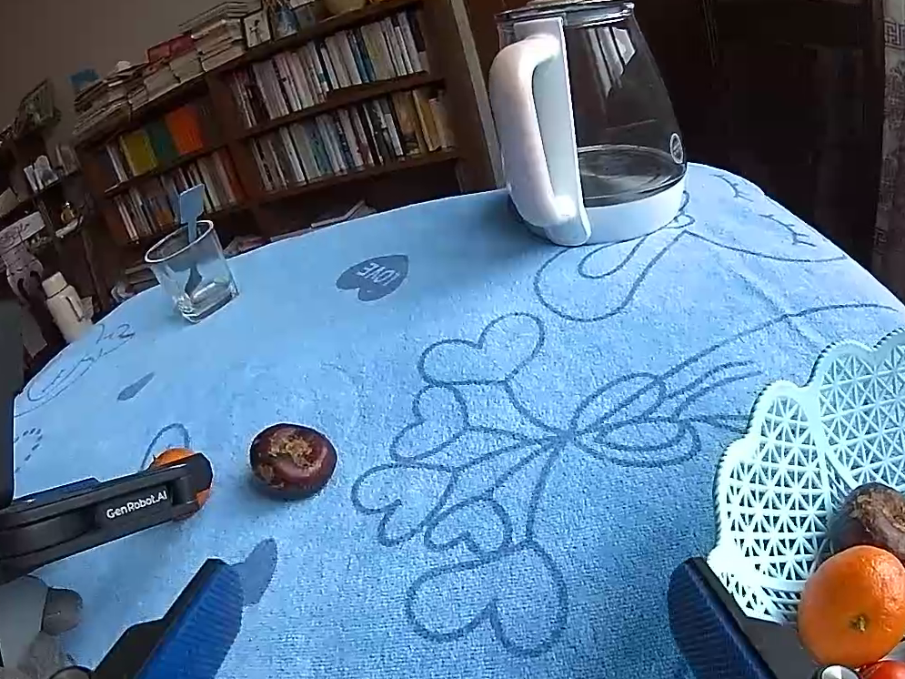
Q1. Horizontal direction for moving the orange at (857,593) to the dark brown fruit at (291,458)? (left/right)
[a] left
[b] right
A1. [a]

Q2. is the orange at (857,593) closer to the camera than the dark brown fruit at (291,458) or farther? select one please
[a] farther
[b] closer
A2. [b]

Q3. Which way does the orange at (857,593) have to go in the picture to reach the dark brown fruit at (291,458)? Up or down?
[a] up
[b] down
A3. [a]

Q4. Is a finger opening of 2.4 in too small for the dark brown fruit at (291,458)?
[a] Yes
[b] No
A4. [b]

